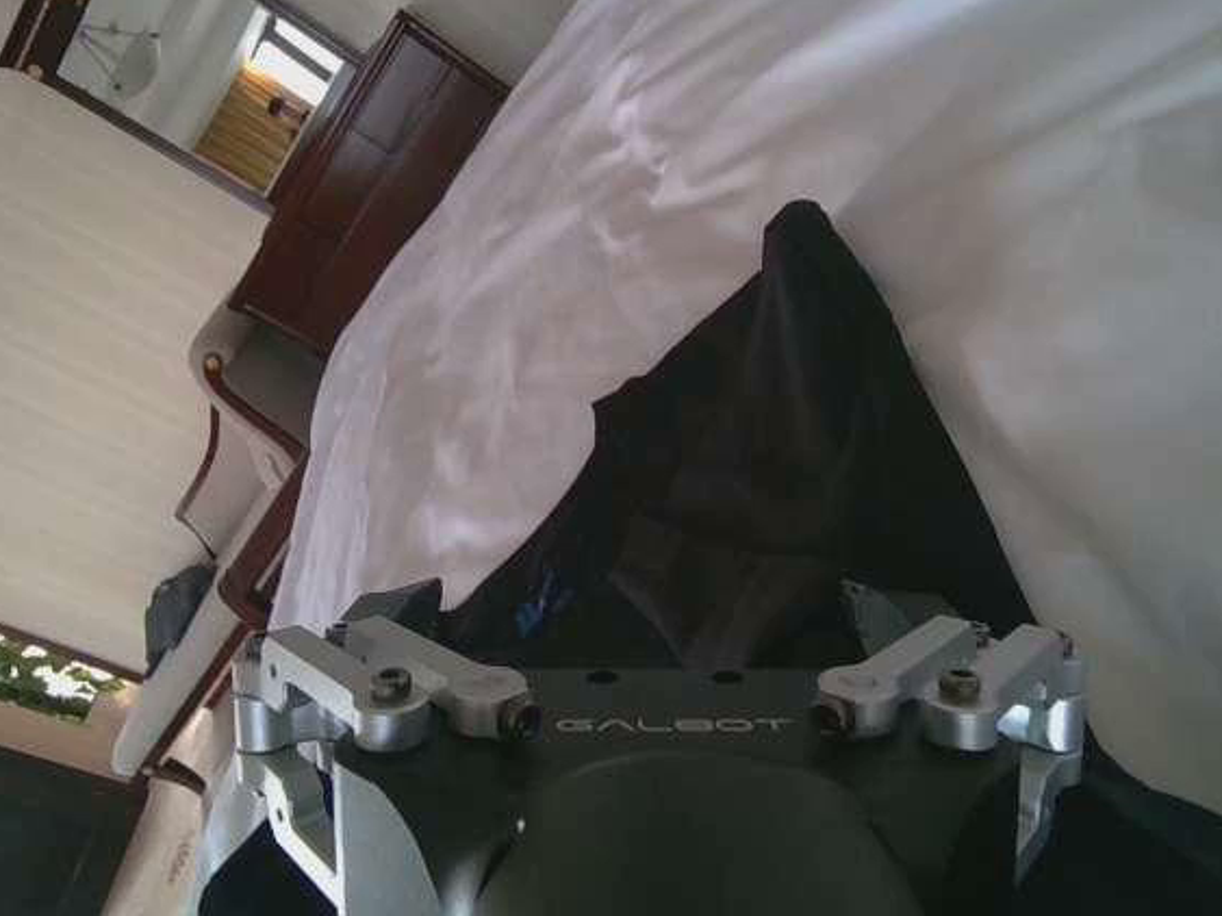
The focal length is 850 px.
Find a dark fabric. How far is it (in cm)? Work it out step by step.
Position in the image: (174, 600)
Edges: (145, 655), (195, 566)
Apparent size = √((195 - 145)² + (655 - 566)²) = 102 px
True size ≈ 41.7 cm
Distance = focal length · true size / apparent size = 850 · 41.7 / 102 = 347.5 cm
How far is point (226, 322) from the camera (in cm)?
286.8
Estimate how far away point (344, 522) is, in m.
0.832
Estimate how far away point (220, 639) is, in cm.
312.6
